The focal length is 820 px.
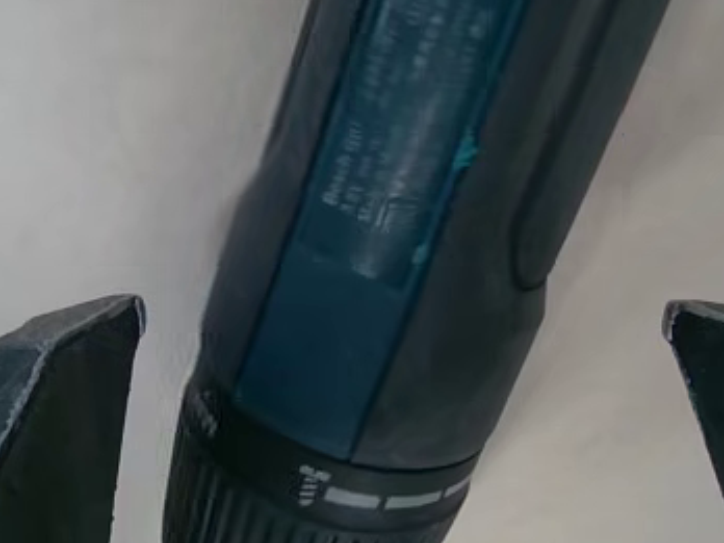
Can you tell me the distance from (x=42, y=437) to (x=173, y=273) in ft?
0.186

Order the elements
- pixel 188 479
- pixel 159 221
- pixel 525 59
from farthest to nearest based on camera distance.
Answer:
pixel 159 221, pixel 188 479, pixel 525 59

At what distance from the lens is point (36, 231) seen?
0.129m

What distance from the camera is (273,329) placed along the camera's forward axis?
8.9cm

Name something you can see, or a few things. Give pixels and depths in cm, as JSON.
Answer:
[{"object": "screwdriver", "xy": [460, 132], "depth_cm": 7.9}]

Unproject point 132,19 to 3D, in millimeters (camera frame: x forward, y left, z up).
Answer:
(114, 33, 36)

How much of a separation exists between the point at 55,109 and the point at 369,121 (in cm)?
6.3

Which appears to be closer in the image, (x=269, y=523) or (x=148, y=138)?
(x=269, y=523)

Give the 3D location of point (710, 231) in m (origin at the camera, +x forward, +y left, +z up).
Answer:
(0.115, -0.049, 0.006)

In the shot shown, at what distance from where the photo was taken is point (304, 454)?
0.092m

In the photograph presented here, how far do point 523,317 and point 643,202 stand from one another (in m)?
0.033

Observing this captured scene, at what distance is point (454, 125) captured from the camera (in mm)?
79

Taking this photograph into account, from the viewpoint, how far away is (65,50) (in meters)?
0.117

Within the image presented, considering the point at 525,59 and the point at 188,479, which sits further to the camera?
the point at 188,479

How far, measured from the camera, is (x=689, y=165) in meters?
0.112

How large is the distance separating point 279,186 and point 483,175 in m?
0.022

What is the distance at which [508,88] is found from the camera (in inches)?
3.09

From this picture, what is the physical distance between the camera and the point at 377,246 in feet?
0.273
